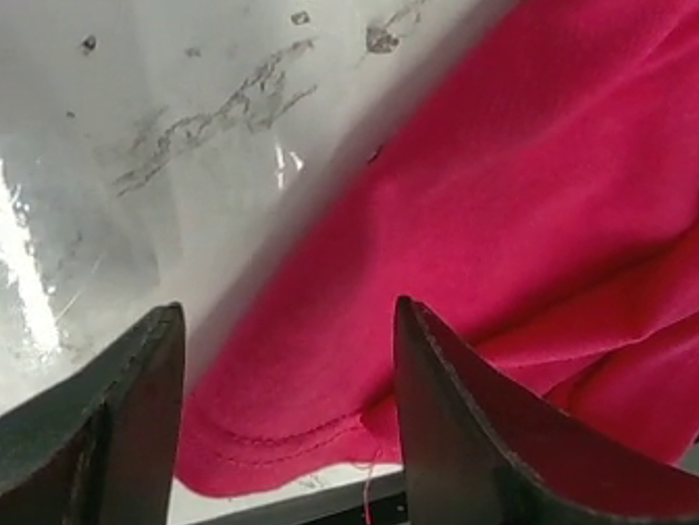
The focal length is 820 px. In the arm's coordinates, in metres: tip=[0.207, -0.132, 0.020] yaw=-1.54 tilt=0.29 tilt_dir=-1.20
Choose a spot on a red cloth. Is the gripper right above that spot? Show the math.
Red cloth: pixel (683, 163)
Spot straight below the gripper: (276, 292)
Gap right in the picture: about 0.079 m
Gap up in the picture: about 0.017 m
Picture right, in the arm's axes = (cos(yaw), sin(yaw)) = (cos(-1.54), sin(-1.54)) = (0.031, -1.000)
Picture up, in the arm's axes = (-sin(yaw), cos(yaw)) = (1.000, 0.031)
Move = gap right * picture right + gap up * picture up = 0.079 * (0.031, -1.000) + 0.017 * (1.000, 0.031) = (0.019, -0.078) m
Target = tip + move = (0.207, -0.132) + (0.019, -0.078) = (0.226, -0.210) m
Length of the move = sqrt(0.019^2 + (-0.078)^2) = 0.080 m
Lined up (within 0.02 m)? 0.080 >= 0.02, so no
